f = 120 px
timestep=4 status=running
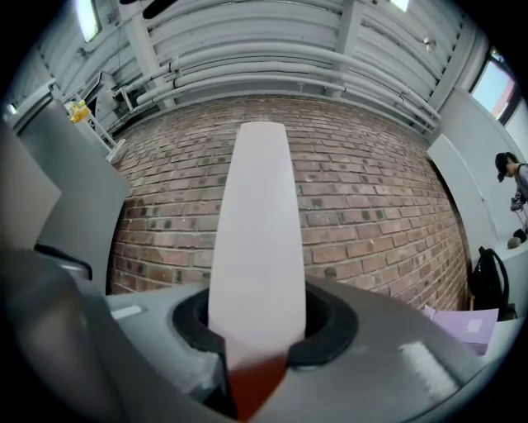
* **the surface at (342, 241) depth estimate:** 36.9 centimetres
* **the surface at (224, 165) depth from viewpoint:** 51.1 centimetres
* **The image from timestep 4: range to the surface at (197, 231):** 39.0 centimetres
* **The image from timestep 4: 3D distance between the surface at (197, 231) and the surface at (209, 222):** 5.0 centimetres
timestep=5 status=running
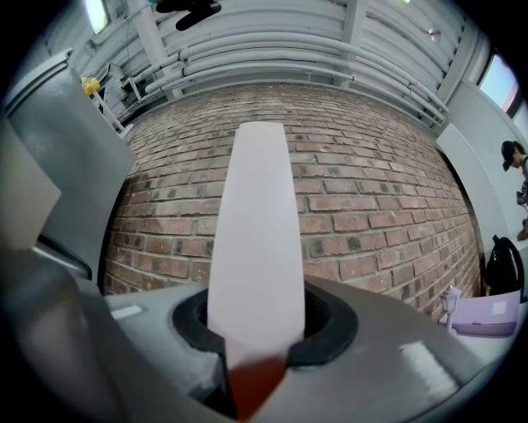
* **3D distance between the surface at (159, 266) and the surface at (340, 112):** 112.1 centimetres
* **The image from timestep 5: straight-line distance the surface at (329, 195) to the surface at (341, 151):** 23.3 centimetres
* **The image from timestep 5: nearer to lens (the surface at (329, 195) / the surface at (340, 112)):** The surface at (329, 195)
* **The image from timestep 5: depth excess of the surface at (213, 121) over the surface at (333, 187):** 19.8 centimetres
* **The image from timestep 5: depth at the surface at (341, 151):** 41.8 centimetres
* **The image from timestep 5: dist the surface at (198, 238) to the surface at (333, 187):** 42.0 centimetres
